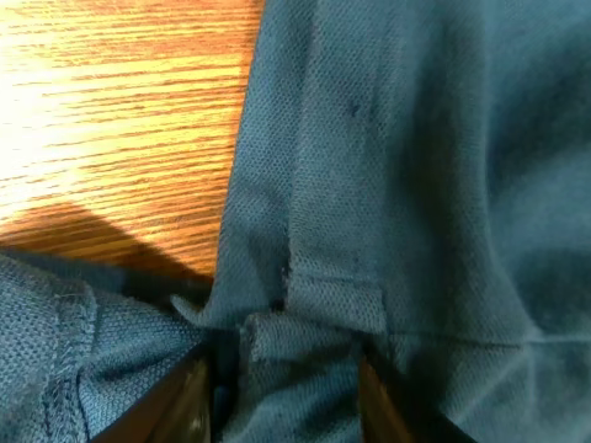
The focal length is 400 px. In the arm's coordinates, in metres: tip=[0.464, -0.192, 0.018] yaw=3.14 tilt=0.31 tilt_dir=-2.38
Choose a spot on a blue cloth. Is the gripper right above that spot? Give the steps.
Blue cloth: at (453, 219)
Where the gripper would land: (284, 363)
Offset right in the picture ~ 0.046 m
Offset up in the picture ~ 0.032 m
Picture right, in the arm's axes = (cos(yaw), sin(yaw)) = (cos(3.14), sin(3.14)) = (-1.000, 0.002)
Picture up, in the arm's axes = (-sin(yaw), cos(yaw)) = (-0.002, -1.000)
Move = offset right * picture right + offset up * picture up = 0.046 * (-1.000, 0.002) + 0.032 * (-0.002, -1.000) = (-0.046, -0.032) m
Target = tip + move = (0.464, -0.192) + (-0.046, -0.032) = (0.418, -0.224) m
Length of the move = sqrt((-0.046)**2 + (-0.032)**2) = 0.056 m
Lined up (within 0.02 m)? 0.056 >= 0.02, so no
